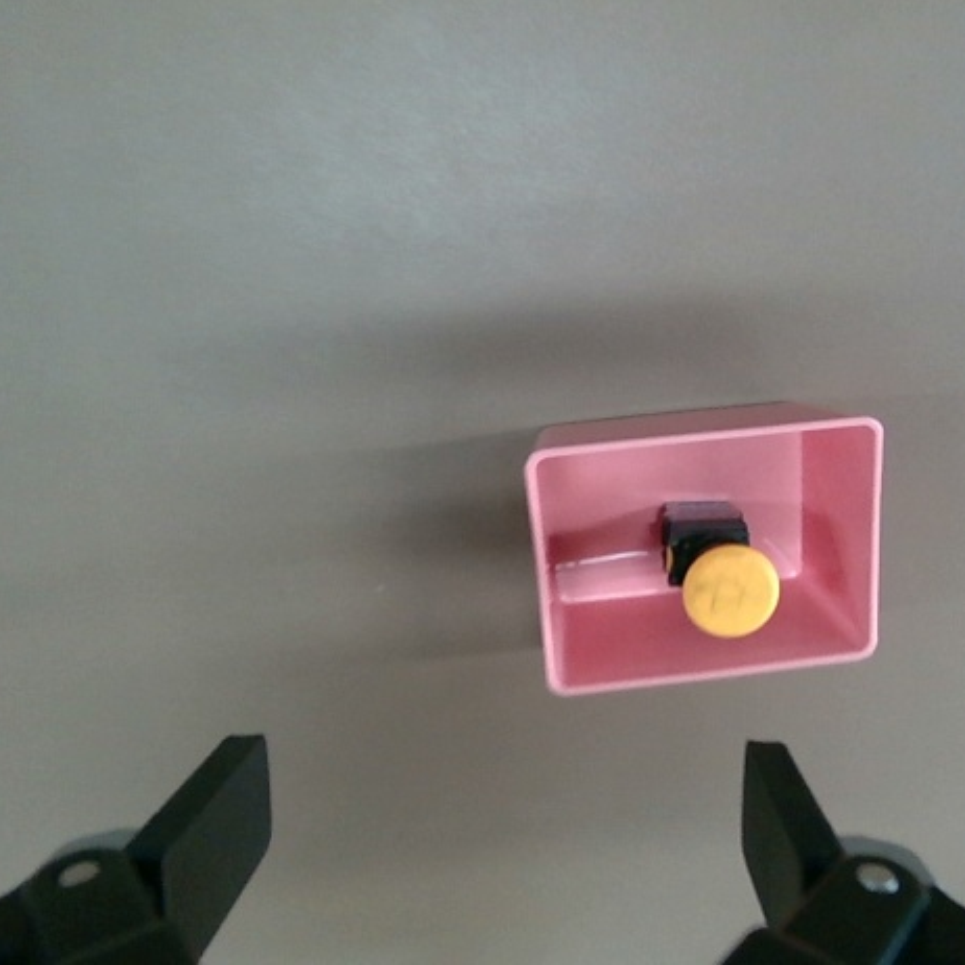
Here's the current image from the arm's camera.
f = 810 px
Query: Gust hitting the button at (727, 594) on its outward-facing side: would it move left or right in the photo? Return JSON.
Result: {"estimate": "left"}
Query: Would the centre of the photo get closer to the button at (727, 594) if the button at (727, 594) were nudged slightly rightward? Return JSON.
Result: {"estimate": "no"}
